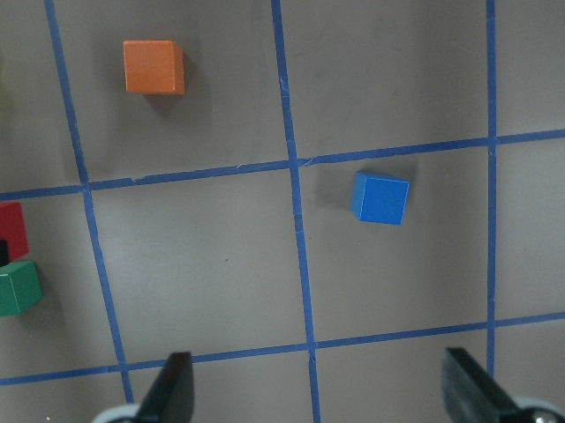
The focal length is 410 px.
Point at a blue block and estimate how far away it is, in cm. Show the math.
Position in the image: (380, 194)
Endpoints: (353, 194), (406, 203)
Size in the image = sqrt((406 - 353)^2 + (203 - 194)^2) = 54 px
Actual size: about 6.0 cm
Distance = focal length * actual size / size in the image = 410 * 6.0 / 54 = 45.6 cm
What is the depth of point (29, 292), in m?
0.487
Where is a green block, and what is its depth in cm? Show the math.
Position in the image: (20, 290)
Endpoints: (21, 262), (21, 313)
Size in the image = 313 - 262 = 51 px
Actual size: about 6.0 cm
Distance = focal length * actual size / size in the image = 410 * 6.0 / 51 = 48.2 cm
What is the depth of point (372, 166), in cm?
49.3
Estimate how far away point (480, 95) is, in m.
0.480
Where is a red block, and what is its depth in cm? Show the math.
Position in the image: (12, 228)
Endpoints: (7, 202), (17, 258)
Size in the image = sqrt((17 - 7)^2 + (258 - 202)^2) = 57 px
Actual size: about 5.6 cm
Distance = focal length * actual size / size in the image = 410 * 5.6 / 57 = 40.3 cm
